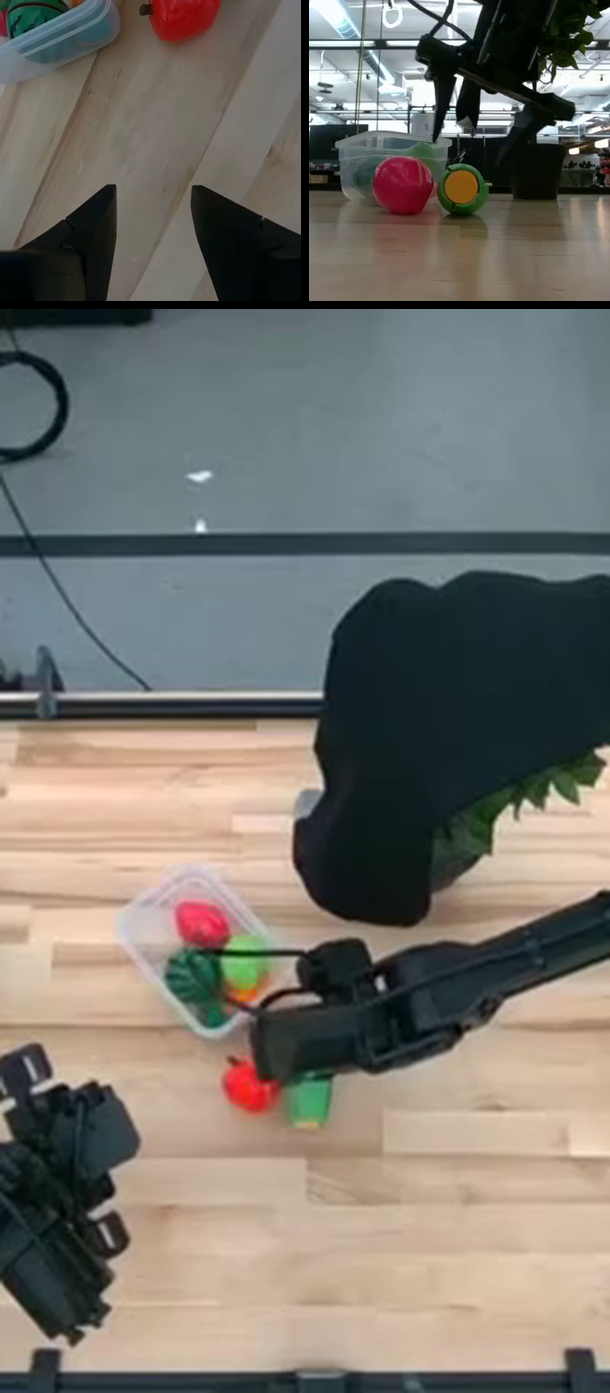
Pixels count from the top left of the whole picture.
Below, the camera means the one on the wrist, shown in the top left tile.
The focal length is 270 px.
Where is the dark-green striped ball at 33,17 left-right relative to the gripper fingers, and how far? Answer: 0.095 meters left
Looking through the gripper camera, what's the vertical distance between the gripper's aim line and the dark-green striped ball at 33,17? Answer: 0.086 meters up
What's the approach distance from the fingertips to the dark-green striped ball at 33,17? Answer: 0.161 meters
